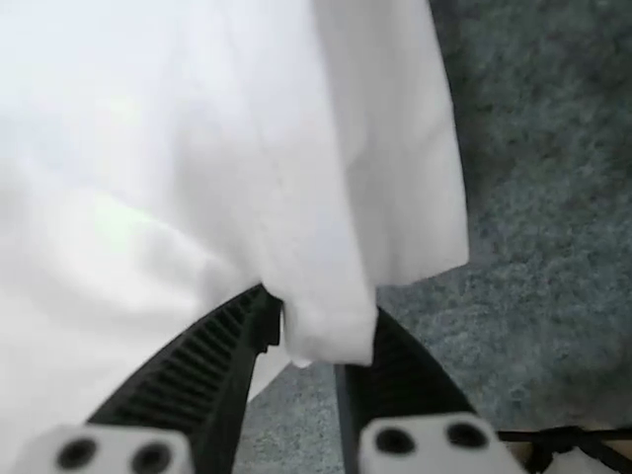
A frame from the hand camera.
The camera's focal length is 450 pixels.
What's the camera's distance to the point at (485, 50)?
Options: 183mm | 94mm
94mm
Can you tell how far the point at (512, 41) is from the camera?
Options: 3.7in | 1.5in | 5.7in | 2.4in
3.7in
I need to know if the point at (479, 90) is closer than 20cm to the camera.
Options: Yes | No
Yes
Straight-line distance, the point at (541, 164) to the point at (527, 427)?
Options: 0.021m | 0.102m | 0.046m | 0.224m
0.102m
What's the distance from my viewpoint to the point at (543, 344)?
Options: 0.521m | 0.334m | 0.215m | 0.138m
0.138m
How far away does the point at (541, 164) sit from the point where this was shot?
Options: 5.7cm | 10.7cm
10.7cm
